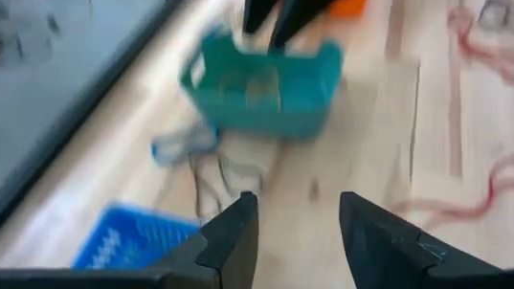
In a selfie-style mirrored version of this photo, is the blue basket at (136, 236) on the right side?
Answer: yes
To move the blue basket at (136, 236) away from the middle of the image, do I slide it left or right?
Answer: left
